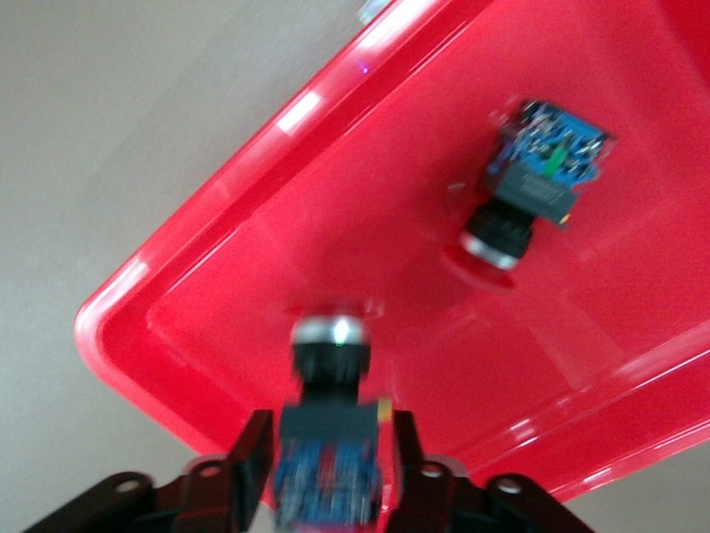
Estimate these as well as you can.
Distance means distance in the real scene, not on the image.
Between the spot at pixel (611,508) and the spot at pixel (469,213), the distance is 24.5 cm.
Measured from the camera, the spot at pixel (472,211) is 20.6 cm away.
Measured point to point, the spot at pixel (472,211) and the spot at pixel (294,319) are 11.0 cm apart.
